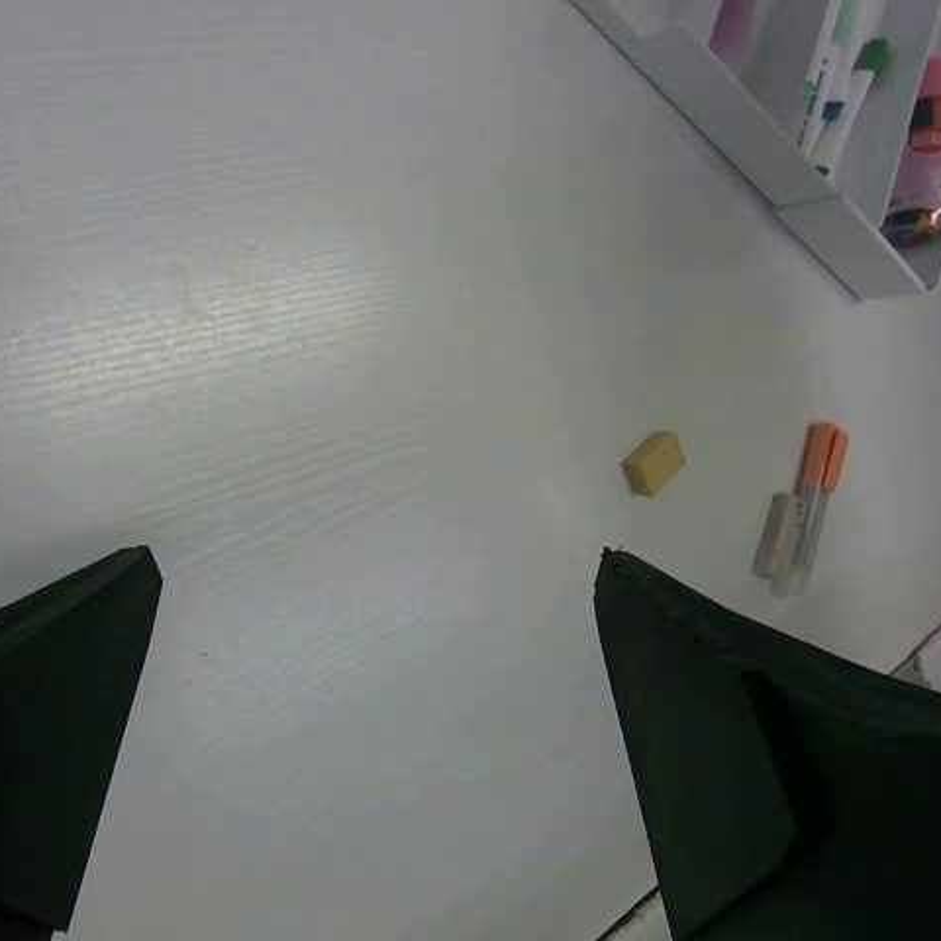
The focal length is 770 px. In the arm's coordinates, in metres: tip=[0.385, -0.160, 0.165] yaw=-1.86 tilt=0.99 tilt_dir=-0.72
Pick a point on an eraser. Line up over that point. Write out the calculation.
Eraser: pixel (653, 461)
Going straight down, the gripper lands at: (155, 522)
Gap right in the image ≈ 0.260 m
Gap up in the image ≈ 0.022 m
Image right, in the arm's axes = (cos(yaw), sin(yaw)) = (cos(-1.86), sin(-1.86)) = (-0.285, -0.958)
Image up, in the arm's axes = (-sin(yaw), cos(yaw)) = (0.958, -0.285)
Move = gap right × image right + gap up × image up = 0.260 × (-0.285, -0.958) + 0.022 × (0.958, -0.285) = (-0.053, -0.255) m
New position = tip + move = (0.385, -0.160) + (-0.053, -0.255) = (0.332, -0.415) m
Distance to move = √((-0.053)² + (-0.255)²) = 0.260 m
Lined up to begin with (within 0.02 m)? 0.260 ≥ 0.02, so no
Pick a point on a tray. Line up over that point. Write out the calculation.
Tray: pixel (749, 148)
Going straight down, the gripper lands at: (155, 522)
Gap right in the image ≈ 0.321 m
Gap up in the image ≈ 0.198 m
Image right, in the arm's axes = (cos(yaw), sin(yaw)) = (cos(-1.86), sin(-1.86)) = (-0.285, -0.958)
Image up, in the arm's axes = (-sin(yaw), cos(yaw)) = (0.958, -0.285)
Move = gap right × image right + gap up × image up = 0.321 × (-0.285, -0.958) + 0.198 × (0.958, -0.285) = (0.098, -0.364) m
New position = tip + move = (0.385, -0.160) + (0.098, -0.364) = (0.483, -0.524) m
Distance to move = √(0.098² + (-0.364)²) = 0.377 m
Lined up to begin with (within 0.02 m)? 0.377 ≥ 0.02, so no
